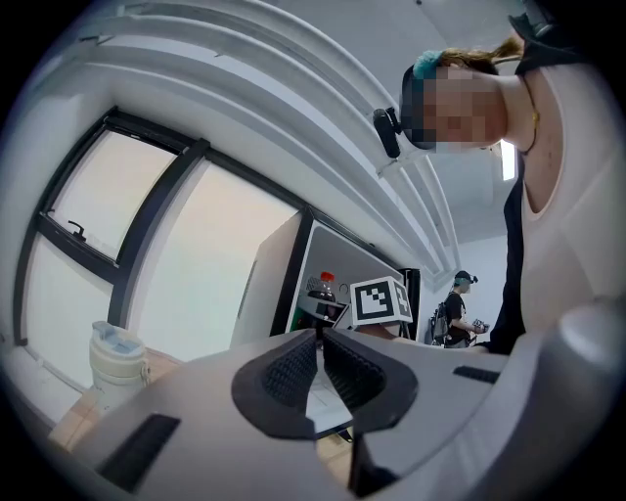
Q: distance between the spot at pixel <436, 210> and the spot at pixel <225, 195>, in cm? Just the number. 174.6
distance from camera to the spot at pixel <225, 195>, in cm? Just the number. 81.1
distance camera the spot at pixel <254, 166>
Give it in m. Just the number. 0.856
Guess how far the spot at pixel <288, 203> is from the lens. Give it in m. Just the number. 1.080
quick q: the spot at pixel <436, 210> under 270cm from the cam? yes
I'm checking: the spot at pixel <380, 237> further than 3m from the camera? no
